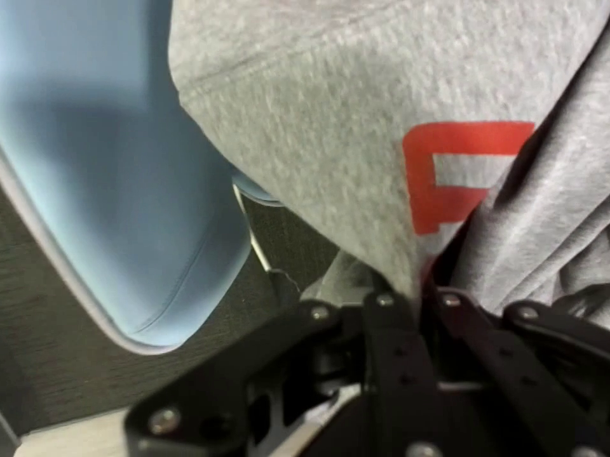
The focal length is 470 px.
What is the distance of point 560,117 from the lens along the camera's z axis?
18.2cm

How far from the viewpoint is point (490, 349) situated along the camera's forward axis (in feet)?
0.324

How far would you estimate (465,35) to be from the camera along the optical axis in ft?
0.494

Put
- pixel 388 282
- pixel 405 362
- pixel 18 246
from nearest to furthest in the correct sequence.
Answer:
1. pixel 405 362
2. pixel 388 282
3. pixel 18 246

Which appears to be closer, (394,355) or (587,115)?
(394,355)

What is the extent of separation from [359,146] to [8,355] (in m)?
1.516

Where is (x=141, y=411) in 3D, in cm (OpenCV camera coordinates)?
(-3.0, 3.4, 8.7)

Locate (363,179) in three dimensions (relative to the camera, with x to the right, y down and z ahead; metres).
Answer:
(0.020, -0.017, 0.161)

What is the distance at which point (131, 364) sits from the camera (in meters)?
1.441

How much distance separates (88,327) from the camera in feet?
4.436

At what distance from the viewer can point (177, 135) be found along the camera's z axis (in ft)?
1.456

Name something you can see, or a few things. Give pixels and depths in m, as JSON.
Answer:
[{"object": "blue chair", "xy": [96, 146], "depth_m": 0.324}]

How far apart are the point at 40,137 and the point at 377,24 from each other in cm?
21.0

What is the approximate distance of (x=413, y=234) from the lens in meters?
0.156

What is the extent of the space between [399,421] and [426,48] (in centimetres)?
11.9

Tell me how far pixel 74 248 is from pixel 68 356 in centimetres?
126.2

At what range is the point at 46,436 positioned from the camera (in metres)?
1.490

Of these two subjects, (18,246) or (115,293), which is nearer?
(115,293)
